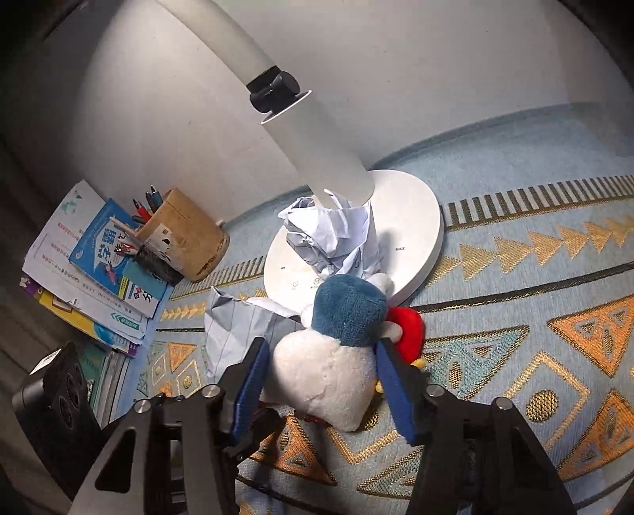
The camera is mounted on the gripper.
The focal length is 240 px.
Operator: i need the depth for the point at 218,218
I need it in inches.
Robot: 14.5 inches
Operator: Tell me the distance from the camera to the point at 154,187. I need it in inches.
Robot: 12.5 inches
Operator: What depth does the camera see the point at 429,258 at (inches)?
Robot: 6.1 inches
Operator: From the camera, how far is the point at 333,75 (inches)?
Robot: 6.8 inches
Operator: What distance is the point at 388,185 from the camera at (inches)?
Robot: 8.4 inches
